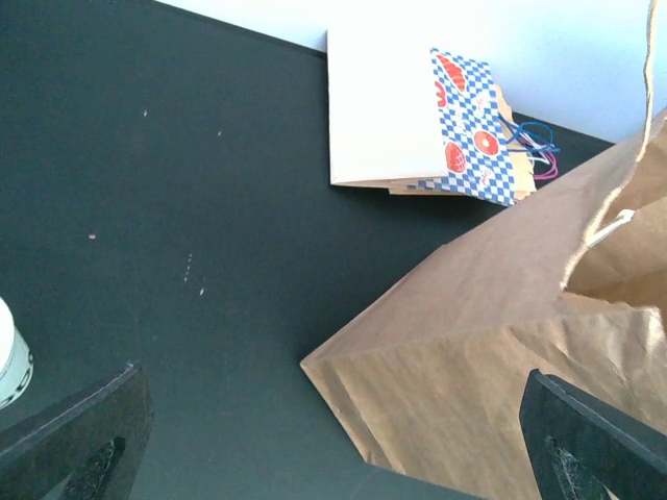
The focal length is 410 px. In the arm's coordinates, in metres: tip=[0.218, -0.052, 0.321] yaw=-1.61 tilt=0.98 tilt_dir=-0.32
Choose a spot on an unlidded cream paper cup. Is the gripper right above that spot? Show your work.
Unlidded cream paper cup: at (15, 353)
Going straight down, the gripper lands at: (200, 444)
Offset right in the picture ≈ -0.134 m
Offset up in the picture ≈ 0.048 m
Picture right, in the arm's axes = (cos(yaw), sin(yaw)) = (cos(-1.61), sin(-1.61)) = (-0.039, -0.999)
Picture up, in the arm's axes = (-sin(yaw), cos(yaw)) = (0.999, -0.039)
Move = offset right × picture right + offset up × picture up = -0.134 × (-0.039, -0.999) + 0.048 × (0.999, -0.039) = (0.053, 0.132) m
New position = tip + move = (0.218, -0.052) + (0.053, 0.132) = (0.271, 0.080) m
Distance to move = √(0.053² + 0.132²) = 0.142 m
Lined up (within 0.02 m)? 0.142 ≥ 0.02, so no
